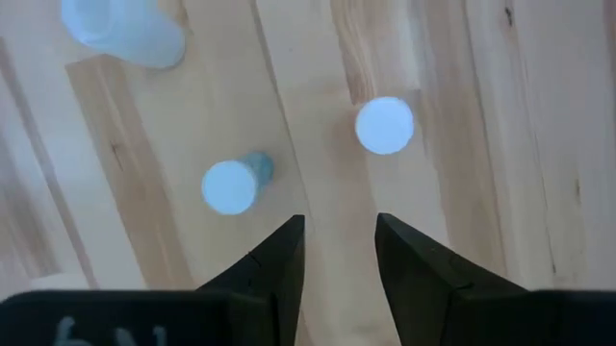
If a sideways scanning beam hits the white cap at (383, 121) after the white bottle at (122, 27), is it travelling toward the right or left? right
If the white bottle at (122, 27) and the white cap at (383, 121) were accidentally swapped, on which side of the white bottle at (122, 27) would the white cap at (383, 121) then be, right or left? left
